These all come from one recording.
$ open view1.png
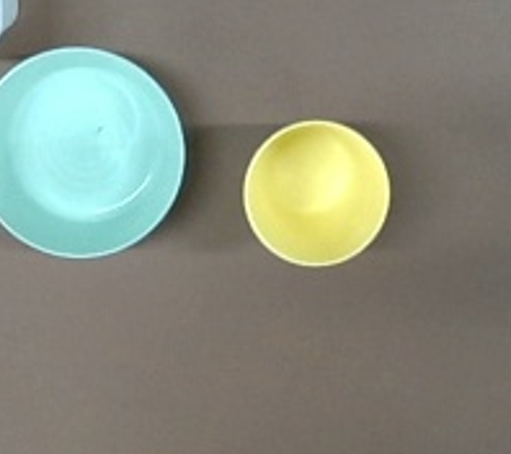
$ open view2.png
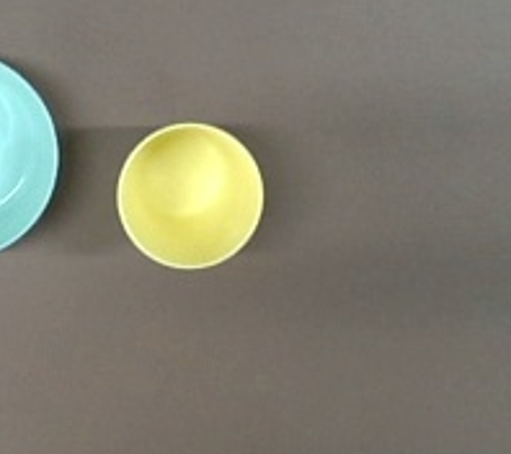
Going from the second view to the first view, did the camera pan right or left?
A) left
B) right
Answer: A
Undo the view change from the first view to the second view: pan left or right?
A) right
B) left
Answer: B
